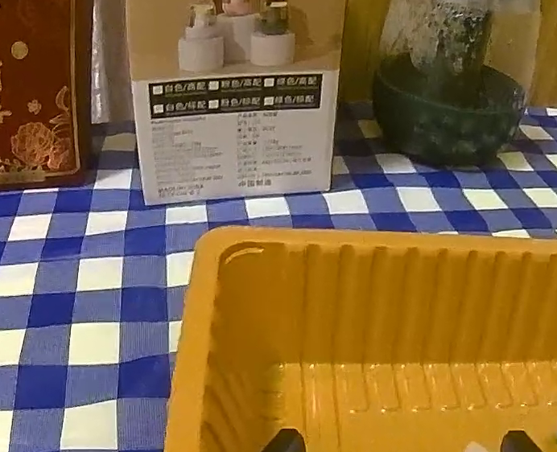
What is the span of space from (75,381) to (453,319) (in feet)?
0.626

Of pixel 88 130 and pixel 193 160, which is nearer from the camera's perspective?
pixel 193 160

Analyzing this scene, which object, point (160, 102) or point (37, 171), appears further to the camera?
point (37, 171)

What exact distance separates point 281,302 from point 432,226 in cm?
15.9

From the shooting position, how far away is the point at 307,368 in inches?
11.49

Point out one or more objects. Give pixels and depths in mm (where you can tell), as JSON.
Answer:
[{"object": "orange plastic tray", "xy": [446, 303], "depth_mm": 282}, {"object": "red box", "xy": [7, 78], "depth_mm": 365}, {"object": "white carton", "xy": [241, 54], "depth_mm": 356}, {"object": "glass jar", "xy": [454, 62]}]

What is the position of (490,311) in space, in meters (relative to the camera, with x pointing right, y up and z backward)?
(0.105, -0.042, -0.283)

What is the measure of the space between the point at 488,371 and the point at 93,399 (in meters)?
0.199

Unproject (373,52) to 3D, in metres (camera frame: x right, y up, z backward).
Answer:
(0.076, 0.150, -0.499)

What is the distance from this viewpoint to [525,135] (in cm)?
52.8

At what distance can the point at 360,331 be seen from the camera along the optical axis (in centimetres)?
28.7

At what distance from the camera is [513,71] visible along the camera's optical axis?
41.8cm

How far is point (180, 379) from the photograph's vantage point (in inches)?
8.07

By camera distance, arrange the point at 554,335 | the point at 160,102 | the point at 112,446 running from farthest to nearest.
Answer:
the point at 160,102, the point at 554,335, the point at 112,446

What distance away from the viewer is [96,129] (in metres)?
0.496

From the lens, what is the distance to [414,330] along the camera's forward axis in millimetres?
287

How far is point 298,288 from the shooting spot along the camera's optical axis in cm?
27.9

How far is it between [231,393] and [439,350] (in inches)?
4.66
